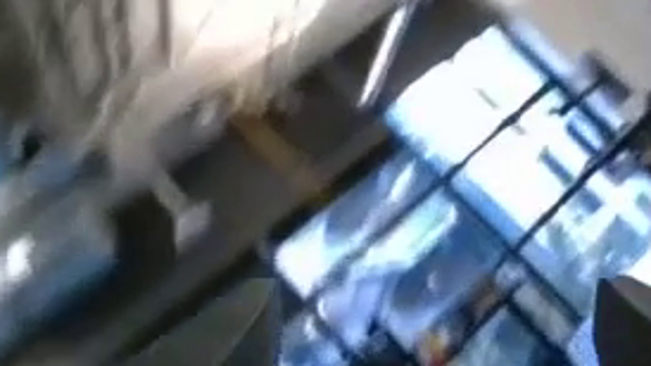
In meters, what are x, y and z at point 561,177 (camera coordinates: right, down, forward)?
(1.421, -0.035, 4.550)

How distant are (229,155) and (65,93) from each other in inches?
49.78

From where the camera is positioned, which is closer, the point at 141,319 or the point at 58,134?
the point at 58,134

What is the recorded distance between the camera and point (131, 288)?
4628 mm

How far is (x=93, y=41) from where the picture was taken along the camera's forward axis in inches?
143.15

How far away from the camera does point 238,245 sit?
4685 millimetres

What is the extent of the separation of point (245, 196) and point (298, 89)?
2.488 feet

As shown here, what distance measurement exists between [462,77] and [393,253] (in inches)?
45.96

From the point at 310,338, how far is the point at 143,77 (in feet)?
5.81

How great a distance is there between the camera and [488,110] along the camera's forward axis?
185.08 inches

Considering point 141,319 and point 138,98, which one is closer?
point 138,98

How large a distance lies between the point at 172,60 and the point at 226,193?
3.214 feet

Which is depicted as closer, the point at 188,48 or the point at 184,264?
the point at 188,48

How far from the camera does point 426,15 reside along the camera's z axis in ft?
15.97

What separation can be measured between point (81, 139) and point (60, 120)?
0.25m

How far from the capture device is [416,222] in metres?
4.69

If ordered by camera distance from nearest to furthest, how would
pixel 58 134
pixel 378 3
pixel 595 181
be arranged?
1. pixel 58 134
2. pixel 595 181
3. pixel 378 3

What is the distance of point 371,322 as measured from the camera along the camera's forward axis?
459.0 cm

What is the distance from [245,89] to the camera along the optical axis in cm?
477.0

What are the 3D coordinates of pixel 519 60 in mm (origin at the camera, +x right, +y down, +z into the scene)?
(1196, -752, 4696)

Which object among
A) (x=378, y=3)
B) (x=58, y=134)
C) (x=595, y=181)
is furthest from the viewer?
(x=378, y=3)

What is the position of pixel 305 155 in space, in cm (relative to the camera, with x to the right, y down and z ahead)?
(-11.6, -16.8, 482.0)

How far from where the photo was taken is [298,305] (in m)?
4.64
